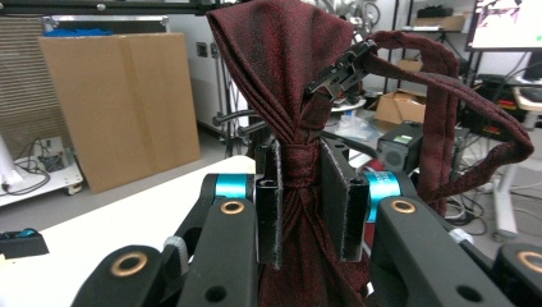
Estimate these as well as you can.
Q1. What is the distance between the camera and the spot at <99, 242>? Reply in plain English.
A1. The spot at <99, 242> is at a depth of 41.3 centimetres.

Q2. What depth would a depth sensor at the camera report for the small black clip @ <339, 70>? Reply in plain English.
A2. The distance between the camera and the small black clip @ <339, 70> comes out to 11.2 centimetres.

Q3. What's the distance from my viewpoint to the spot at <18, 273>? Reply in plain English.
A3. Seen from the camera, the spot at <18, 273> lies at a depth of 36.8 centimetres.

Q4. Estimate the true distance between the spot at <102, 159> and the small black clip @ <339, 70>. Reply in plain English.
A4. The spot at <102, 159> and the small black clip @ <339, 70> sit about 191.4 centimetres from each other.

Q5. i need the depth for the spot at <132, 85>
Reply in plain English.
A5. The camera is separated from the spot at <132, 85> by 166.0 centimetres.

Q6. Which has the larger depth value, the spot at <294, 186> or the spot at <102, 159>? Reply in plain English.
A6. For the spot at <294, 186> versus the spot at <102, 159>, the deeper object is the spot at <102, 159>.

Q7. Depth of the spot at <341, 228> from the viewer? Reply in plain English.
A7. The camera sees the spot at <341, 228> at a depth of 8.5 centimetres.

